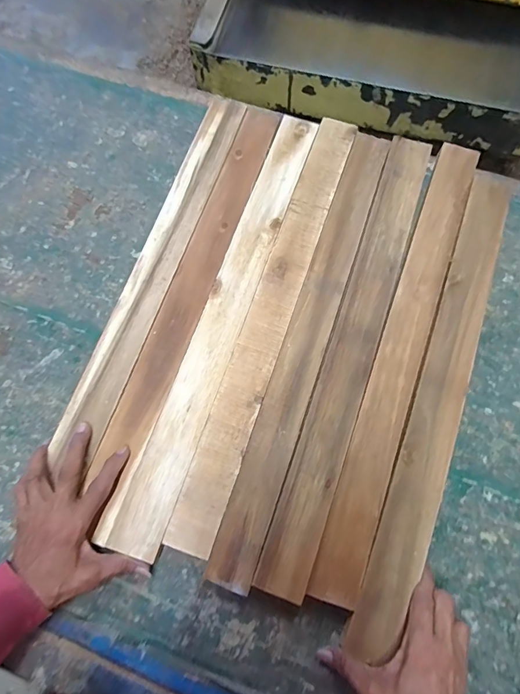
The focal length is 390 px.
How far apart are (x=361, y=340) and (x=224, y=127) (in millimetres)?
371

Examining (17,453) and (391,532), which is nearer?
(391,532)

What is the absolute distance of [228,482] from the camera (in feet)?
1.439

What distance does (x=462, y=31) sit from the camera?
0.657 metres

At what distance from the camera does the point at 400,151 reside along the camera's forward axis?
0.553 meters

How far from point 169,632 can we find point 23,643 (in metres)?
0.155

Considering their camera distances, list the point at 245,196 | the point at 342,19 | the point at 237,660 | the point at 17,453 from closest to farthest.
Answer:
1. the point at 237,660
2. the point at 17,453
3. the point at 245,196
4. the point at 342,19

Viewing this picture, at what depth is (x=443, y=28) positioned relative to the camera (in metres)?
0.660

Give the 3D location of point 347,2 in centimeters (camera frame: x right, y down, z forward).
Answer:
(15.3, -60.1, 67.6)

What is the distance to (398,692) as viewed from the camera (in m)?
0.345

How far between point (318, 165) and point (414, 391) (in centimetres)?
33.5

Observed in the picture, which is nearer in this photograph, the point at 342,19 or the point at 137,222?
the point at 137,222

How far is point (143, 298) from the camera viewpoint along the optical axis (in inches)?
19.78

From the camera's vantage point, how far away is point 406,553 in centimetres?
40.7

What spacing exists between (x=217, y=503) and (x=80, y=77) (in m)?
0.691

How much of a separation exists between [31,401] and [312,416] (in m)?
0.346

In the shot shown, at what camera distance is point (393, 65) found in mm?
635

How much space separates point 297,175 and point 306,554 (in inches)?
18.73

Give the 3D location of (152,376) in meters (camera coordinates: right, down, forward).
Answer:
(-0.128, 0.035, 0.476)

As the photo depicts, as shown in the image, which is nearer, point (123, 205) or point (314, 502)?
point (314, 502)

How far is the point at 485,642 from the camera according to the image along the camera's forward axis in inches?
16.04

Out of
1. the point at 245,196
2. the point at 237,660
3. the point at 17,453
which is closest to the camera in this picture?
the point at 237,660

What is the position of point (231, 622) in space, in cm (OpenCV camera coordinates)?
(-3.0, 29.1, 42.0)
